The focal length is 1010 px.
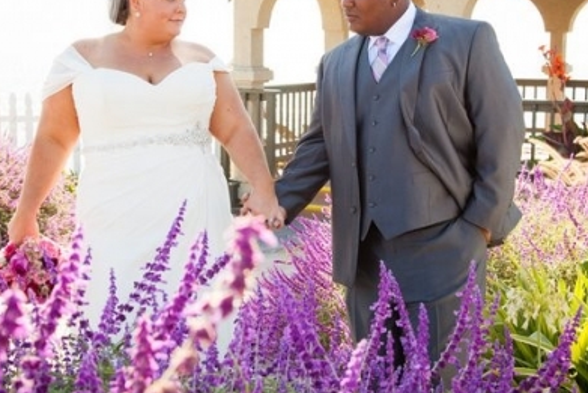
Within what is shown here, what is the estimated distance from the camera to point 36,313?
1998 mm

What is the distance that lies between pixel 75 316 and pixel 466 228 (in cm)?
186

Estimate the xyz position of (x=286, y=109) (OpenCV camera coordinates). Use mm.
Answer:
(-106, -1230, 14229)

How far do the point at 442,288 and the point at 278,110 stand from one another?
34.3 feet

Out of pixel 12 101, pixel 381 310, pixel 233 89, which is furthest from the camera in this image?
pixel 12 101

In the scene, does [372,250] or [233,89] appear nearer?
[372,250]

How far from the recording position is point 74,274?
1.52 meters

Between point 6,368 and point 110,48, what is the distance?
8.04 feet

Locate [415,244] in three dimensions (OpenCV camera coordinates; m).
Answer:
(0.46, 0.18, 3.81)

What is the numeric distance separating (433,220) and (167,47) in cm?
167

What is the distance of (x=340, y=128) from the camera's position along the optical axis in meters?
3.91

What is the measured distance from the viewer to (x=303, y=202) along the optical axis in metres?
4.22

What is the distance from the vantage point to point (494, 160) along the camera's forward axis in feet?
12.2

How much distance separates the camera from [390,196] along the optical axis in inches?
149

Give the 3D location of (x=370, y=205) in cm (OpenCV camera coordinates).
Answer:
(29, 3, 385)

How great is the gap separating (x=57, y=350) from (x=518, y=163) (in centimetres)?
193

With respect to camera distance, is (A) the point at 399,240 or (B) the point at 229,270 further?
(A) the point at 399,240

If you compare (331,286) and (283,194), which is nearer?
(283,194)

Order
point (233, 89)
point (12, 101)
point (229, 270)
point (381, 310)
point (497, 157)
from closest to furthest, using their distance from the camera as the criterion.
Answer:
point (229, 270) → point (381, 310) → point (497, 157) → point (233, 89) → point (12, 101)

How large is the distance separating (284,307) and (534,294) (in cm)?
213

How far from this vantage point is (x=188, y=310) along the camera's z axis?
127 centimetres

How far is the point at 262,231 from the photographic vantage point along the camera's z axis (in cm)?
126

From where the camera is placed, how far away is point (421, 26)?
380 centimetres
